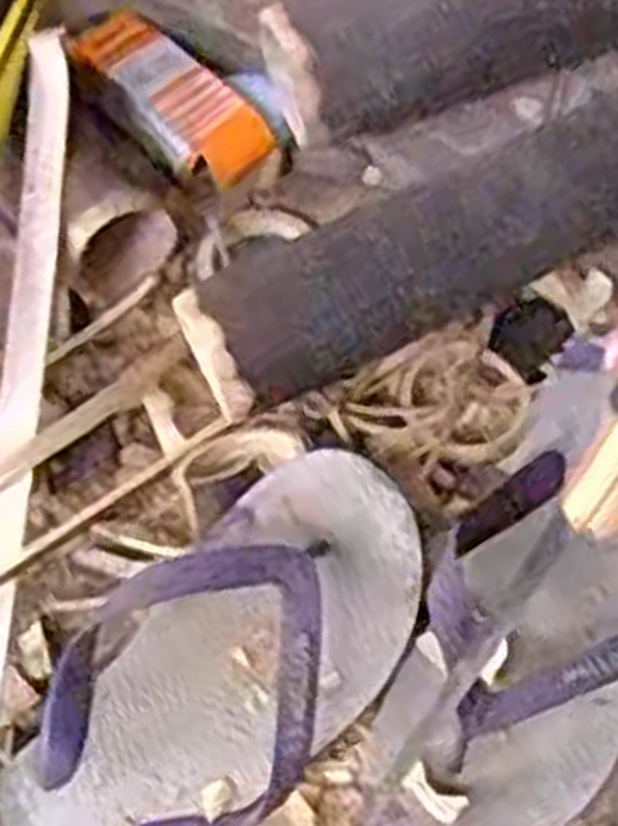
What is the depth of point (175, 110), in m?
0.68
